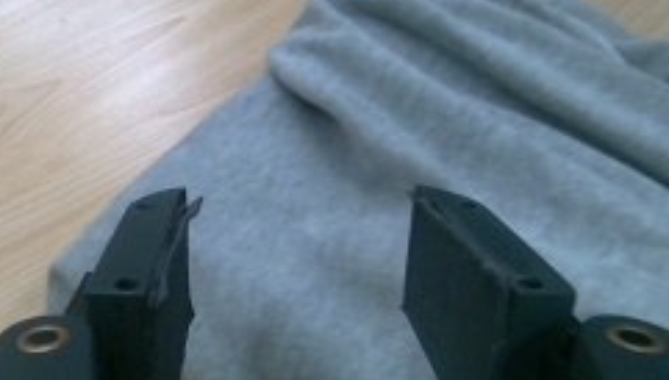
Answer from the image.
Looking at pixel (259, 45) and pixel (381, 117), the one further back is pixel (259, 45).
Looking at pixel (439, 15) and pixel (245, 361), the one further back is pixel (439, 15).
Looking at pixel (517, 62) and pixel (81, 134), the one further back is pixel (81, 134).
